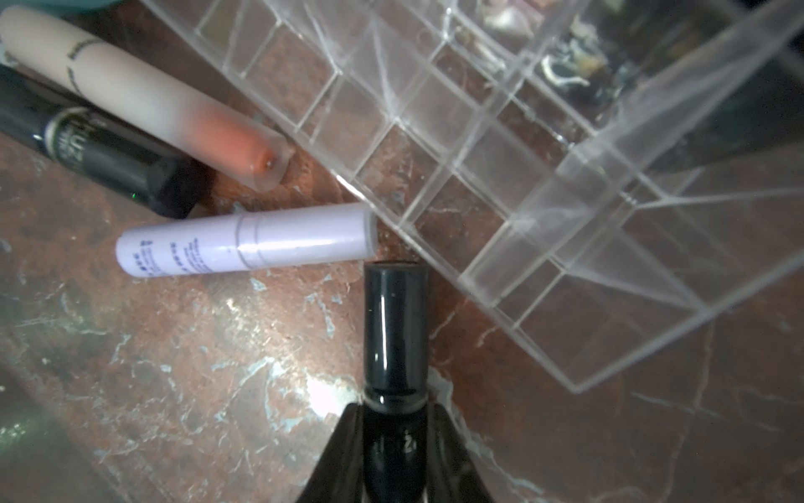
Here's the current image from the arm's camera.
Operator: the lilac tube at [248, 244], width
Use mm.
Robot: 17 millimetres.
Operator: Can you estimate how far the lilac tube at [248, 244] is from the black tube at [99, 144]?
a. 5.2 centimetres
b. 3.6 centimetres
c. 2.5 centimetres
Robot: a. 5.2 centimetres
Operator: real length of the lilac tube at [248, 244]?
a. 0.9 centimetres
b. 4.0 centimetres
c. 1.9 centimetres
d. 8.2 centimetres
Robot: d. 8.2 centimetres
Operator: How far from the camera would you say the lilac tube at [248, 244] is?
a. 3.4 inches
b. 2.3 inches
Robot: a. 3.4 inches
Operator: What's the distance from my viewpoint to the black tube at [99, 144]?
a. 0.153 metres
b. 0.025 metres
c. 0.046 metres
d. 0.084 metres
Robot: d. 0.084 metres
